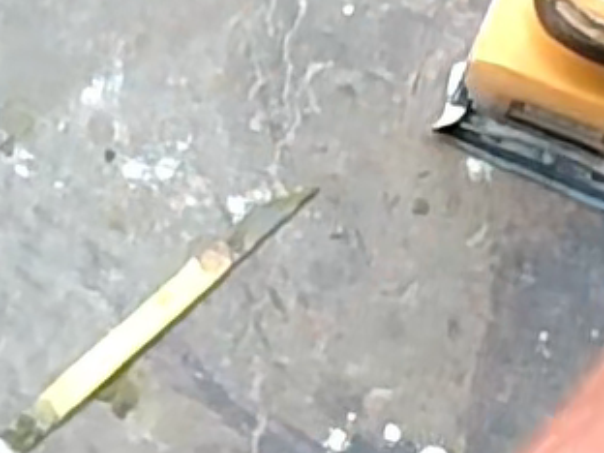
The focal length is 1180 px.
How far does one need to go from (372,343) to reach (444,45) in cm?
15.1

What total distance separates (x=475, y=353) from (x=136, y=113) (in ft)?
0.639

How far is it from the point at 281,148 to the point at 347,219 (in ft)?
0.154

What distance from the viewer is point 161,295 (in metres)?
0.541

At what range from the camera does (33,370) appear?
53.0 cm

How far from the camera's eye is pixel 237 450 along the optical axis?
1.723ft

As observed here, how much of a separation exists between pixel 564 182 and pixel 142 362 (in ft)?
0.689

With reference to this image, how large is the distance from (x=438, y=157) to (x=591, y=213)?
7.5 centimetres

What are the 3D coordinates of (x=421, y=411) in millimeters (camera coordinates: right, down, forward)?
(52, 81, 530)

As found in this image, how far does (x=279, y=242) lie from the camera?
549mm

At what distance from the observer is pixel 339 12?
581mm

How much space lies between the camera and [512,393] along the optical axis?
532 millimetres

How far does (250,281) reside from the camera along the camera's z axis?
54.4 cm

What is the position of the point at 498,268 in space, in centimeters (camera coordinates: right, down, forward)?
(9.0, 1.9, 54.8)

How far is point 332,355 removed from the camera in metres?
0.536

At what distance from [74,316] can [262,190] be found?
104 millimetres

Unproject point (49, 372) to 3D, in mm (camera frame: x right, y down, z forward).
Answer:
(-113, 65, 530)

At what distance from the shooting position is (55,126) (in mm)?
564
